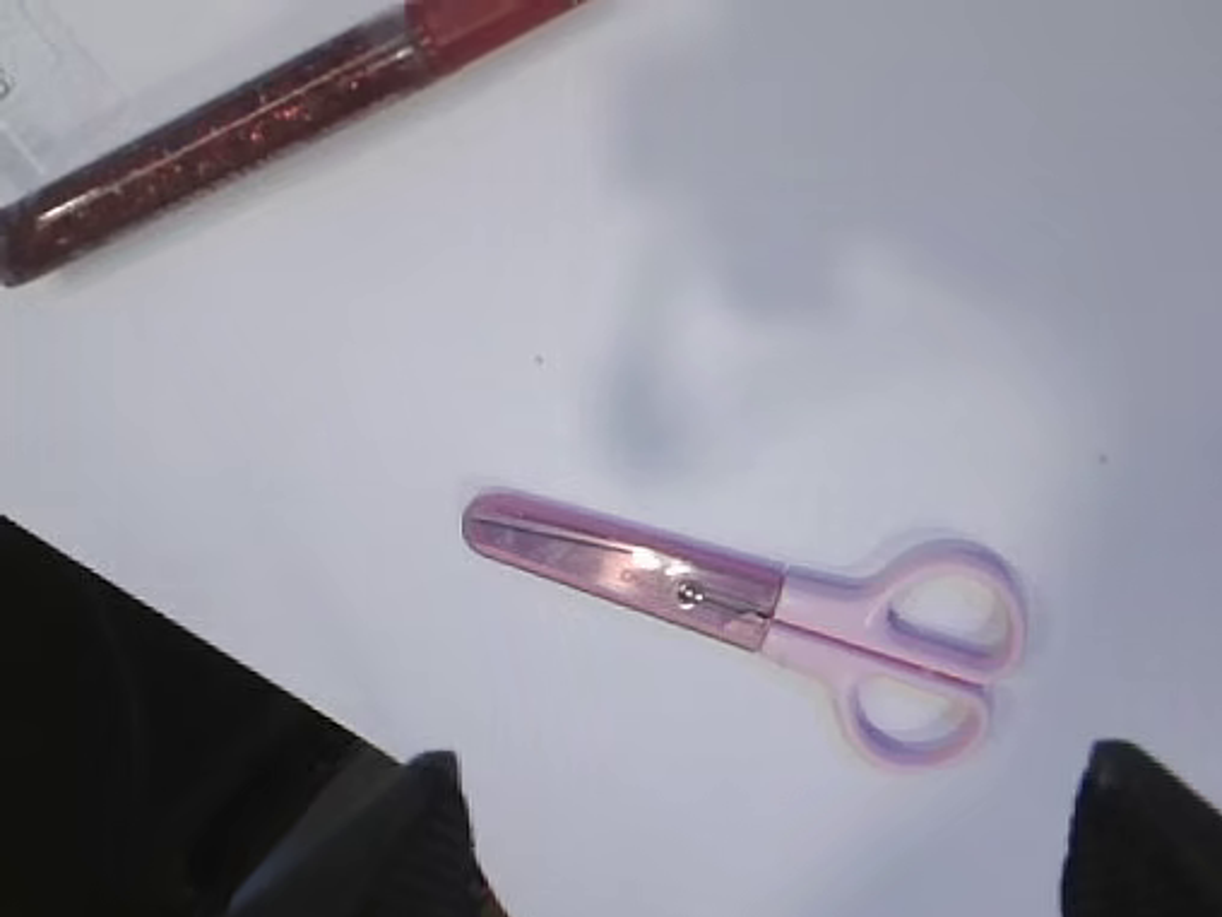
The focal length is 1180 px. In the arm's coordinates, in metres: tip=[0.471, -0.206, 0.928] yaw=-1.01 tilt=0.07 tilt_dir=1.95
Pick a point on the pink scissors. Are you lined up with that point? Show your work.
Pink scissors: at (761, 605)
Going straight down, the gripper lands at: (793, 397)
Gap right in the image ≈ -0.006 m
Gap up in the image ≈ -0.043 m
Image right, in the arm's axes = (cos(yaw), sin(yaw)) = (cos(-1.01), sin(-1.01)) = (0.532, -0.847)
Image up, in the arm's axes = (-sin(yaw), cos(yaw)) = (0.847, 0.532)
Move = gap right × image right + gap up × image up = -0.006 × (0.532, -0.847) + (-0.043) × (0.847, 0.532) = (-0.040, -0.018) m
New position = tip + move = (0.471, -0.206) + (-0.040, -0.018) = (0.431, -0.224) m
Distance to move = √((-0.040)² + (-0.018)²) = 0.044 m
Lined up (within 0.02 m)? 0.044 ≥ 0.02, so no
